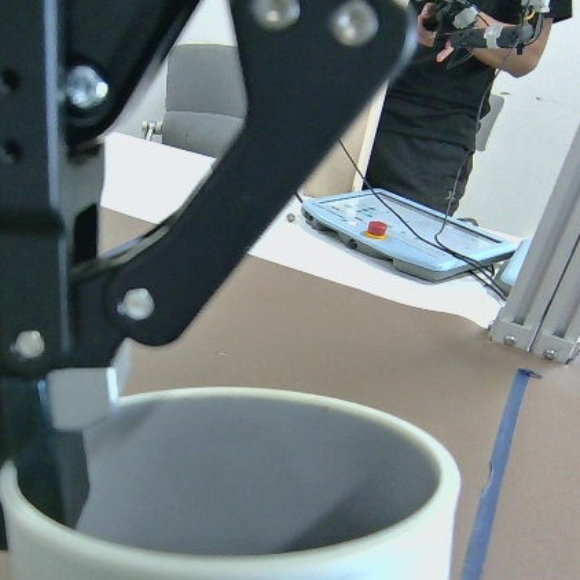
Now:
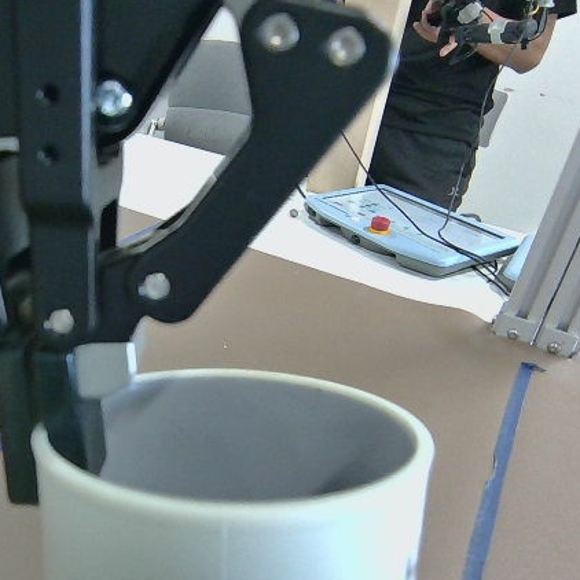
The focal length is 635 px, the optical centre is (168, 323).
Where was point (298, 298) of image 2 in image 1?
[295, 305]
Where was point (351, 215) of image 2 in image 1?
[348, 219]
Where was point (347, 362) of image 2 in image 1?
[343, 368]
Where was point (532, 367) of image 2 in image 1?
[529, 374]
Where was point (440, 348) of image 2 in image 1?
[437, 354]
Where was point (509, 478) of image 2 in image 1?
[506, 486]
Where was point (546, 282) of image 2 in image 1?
[542, 288]
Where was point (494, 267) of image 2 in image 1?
[490, 271]
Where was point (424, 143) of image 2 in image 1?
[420, 147]
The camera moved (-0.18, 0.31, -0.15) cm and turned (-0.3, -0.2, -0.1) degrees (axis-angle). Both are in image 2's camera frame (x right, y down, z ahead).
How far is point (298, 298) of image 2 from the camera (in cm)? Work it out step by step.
Match in image 1: (295, 305)
Lens distortion: small
Without the rotation = (295, 305) rotated by (0.3, 0.2, 0.1) degrees = (297, 302)
Parallax in y = 302 - 298 = 4 px, too small to triangulate
Depth by eye ≈ 61.1 cm
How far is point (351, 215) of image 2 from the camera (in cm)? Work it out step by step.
Match in image 1: (348, 219)
Lens distortion: small
Without the rotation = (348, 219) rotated by (0.3, 0.2, 0.1) degrees = (351, 216)
Parallax in y = 216 - 215 = 1 px, too small to triangulate
Depth by eye ≈ 104.5 cm
